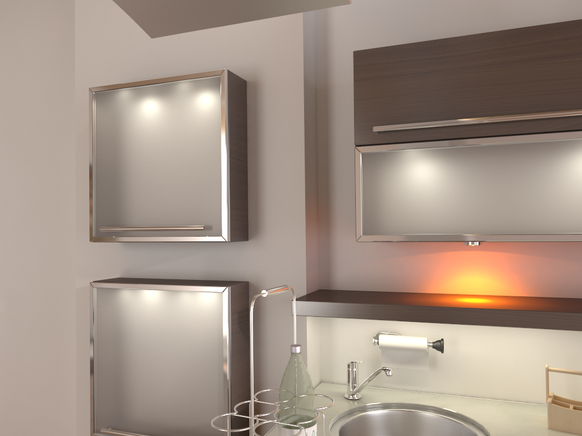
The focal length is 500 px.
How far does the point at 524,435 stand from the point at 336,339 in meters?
0.71

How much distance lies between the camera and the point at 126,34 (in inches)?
82.3

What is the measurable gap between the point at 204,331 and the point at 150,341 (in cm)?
23

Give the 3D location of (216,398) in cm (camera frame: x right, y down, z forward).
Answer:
(-26, 62, 173)

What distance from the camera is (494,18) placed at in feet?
5.65

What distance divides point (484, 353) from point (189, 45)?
5.17 ft

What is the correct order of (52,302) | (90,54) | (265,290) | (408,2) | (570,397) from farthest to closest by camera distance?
(52,302) → (90,54) → (408,2) → (570,397) → (265,290)

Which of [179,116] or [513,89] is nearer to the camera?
[513,89]

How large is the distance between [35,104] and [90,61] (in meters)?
0.51

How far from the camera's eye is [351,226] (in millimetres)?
1889

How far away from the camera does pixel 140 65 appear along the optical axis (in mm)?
2063

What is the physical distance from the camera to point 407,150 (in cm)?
152

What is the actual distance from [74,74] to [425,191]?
5.85 ft

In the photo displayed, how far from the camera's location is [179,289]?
1786 mm

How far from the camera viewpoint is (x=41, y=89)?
2.45m

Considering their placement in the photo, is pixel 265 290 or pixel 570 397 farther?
pixel 570 397

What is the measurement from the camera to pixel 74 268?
2.36 m

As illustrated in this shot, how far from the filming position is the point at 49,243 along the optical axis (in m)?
2.42

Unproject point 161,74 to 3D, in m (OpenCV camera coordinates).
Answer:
(-0.52, -0.58, 2.03)

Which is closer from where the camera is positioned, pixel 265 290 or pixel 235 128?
pixel 265 290

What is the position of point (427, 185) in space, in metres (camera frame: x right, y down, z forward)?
(0.41, -0.10, 1.49)

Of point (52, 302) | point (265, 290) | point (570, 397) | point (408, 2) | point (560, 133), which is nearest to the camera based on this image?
point (265, 290)

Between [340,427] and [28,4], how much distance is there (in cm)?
243
